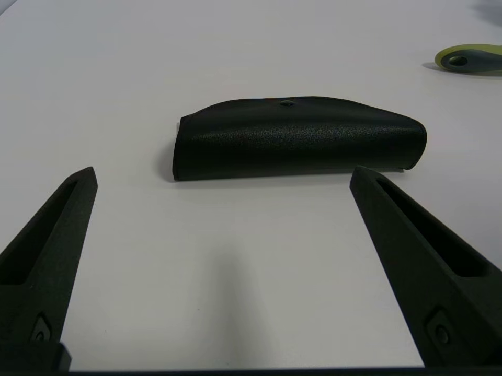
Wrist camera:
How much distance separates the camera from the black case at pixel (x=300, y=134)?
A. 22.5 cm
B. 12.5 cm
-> A
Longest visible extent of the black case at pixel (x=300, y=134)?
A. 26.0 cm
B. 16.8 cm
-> B
